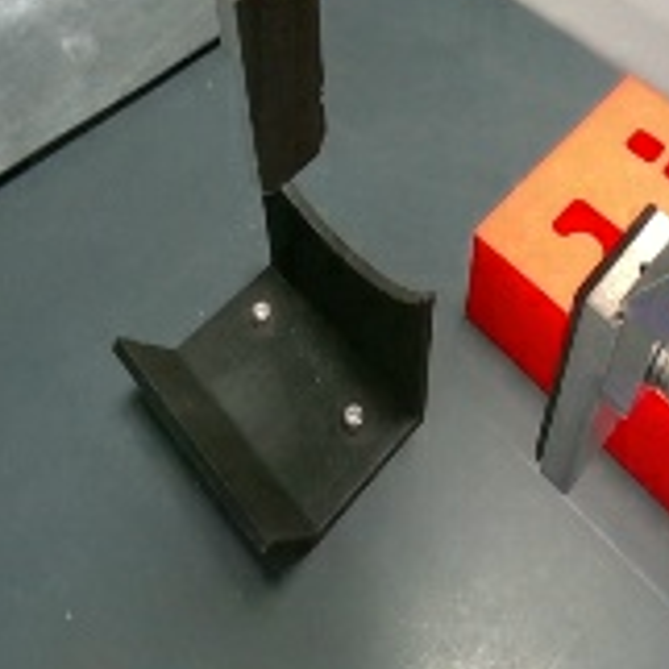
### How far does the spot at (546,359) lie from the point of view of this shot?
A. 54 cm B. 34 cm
B.

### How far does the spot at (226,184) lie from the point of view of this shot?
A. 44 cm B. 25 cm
A.

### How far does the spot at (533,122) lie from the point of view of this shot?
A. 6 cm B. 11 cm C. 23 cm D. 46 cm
D.

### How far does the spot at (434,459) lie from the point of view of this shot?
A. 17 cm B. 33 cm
B.

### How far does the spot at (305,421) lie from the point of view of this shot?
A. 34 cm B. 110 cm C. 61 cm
A.

